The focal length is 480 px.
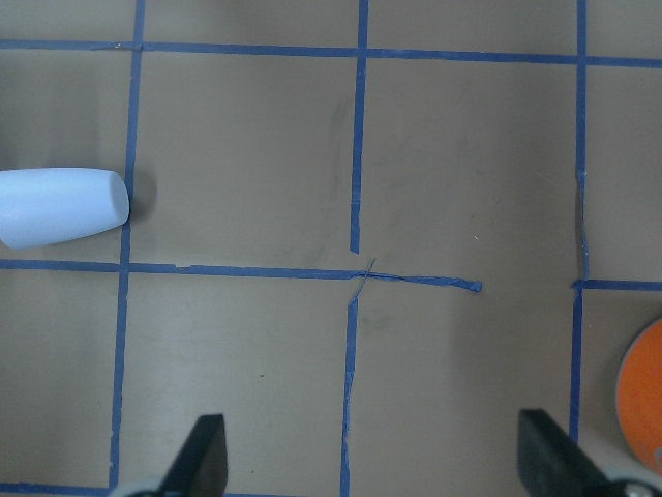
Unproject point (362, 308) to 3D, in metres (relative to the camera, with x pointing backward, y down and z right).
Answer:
(-0.506, 0.061, 0.032)

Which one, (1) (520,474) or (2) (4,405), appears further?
(2) (4,405)

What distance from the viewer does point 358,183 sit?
51.1 cm

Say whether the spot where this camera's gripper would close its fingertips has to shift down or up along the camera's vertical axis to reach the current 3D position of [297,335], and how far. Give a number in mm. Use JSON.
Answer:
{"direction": "down", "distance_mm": 32}

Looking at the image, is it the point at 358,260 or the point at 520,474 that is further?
the point at 358,260

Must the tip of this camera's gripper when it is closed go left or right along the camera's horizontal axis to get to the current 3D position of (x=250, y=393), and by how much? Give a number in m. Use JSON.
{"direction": "left", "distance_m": 0.097}

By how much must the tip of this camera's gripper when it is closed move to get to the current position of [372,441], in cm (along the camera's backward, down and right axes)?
(-33.9, 14.1, 3.0)

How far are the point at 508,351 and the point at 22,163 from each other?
0.56 metres

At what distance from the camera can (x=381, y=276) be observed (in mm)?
507

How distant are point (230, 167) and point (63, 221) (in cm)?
16.8

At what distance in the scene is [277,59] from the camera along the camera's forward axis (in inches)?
20.36

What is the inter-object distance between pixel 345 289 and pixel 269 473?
0.21 metres

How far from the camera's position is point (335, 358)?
1.652 feet

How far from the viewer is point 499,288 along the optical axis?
19.90 inches

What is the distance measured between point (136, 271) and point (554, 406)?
462 millimetres

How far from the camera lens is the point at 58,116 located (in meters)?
0.52

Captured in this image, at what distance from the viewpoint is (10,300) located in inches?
20.06

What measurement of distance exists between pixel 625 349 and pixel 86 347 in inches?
22.32

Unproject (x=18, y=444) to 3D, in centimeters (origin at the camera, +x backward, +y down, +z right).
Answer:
(-50.3, 20.5, -33.1)

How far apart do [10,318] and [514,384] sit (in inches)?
21.13

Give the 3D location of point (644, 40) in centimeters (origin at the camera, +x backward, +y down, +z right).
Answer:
(-51.4, -22.6, 33.7)

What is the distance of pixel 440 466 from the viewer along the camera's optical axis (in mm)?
498

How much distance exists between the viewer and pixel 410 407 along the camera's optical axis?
0.50 meters

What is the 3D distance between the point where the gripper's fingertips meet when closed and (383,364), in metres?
0.35
